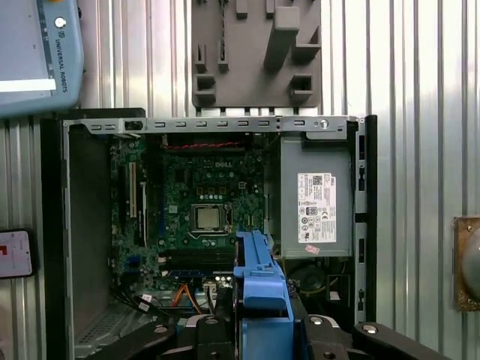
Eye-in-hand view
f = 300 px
The real-world width of the motherboard near (184, 198) is close to 240 mm.
